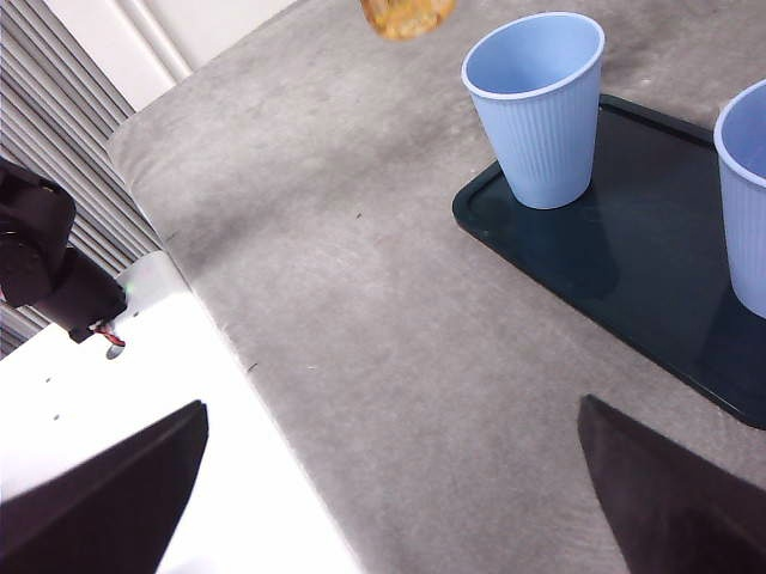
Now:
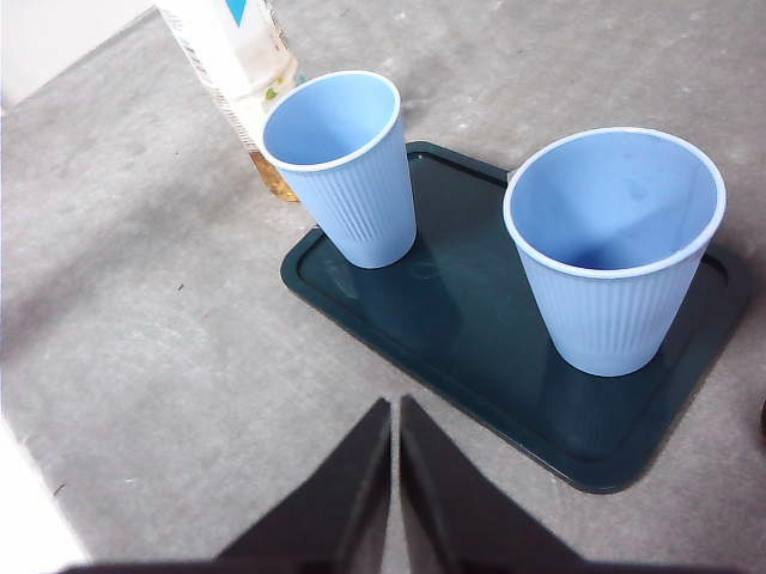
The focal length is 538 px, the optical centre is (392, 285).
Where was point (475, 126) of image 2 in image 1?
[660, 82]
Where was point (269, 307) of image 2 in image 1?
[439, 238]
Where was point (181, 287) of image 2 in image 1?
[359, 215]
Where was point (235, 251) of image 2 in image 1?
[408, 188]
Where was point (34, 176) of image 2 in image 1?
[232, 117]
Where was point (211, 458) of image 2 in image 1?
[382, 357]
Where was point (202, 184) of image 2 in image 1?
[380, 129]
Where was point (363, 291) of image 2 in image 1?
[532, 228]
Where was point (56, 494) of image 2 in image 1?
[250, 370]
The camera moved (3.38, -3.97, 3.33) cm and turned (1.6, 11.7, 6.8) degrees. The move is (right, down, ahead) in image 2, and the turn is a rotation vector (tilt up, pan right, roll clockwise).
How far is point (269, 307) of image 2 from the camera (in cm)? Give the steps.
In image 1: (439, 238)
Lens distortion: small
Corrected for the turn = (439, 238) rotated by (-1.6, -11.7, -6.8) degrees = (324, 254)
Disparity in x = 324 − 269 = 55 px
Pixels from centre = 324 − 392 = -68 px
Depth = (focal length × move right − pixels from centre × move ahead) / disparity = (538 × 3.38 − (-68) × 3.33) / 55 = (1818.44 − (-226.44)) / 55 = 2044.88 / 55 = 37.2 cm
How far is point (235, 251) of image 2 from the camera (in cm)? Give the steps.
In image 1: (408, 188)
Lens distortion: small
Corrected for the turn = (408, 188) rotated by (-1.6, -11.7, -6.8) degrees = (287, 207)
Disparity in x = 287 − 235 = 52 px
Pixels from centre = 287 − 392 = -105 px
Depth = (focal length × move right − pixels from centre × move ahead) / disparity = (538 × 3.38 − (-105) × 3.33) / 52 = (1818.44 − (-349.65)) / 52 = 2168.09 / 52 = 41.7 cm
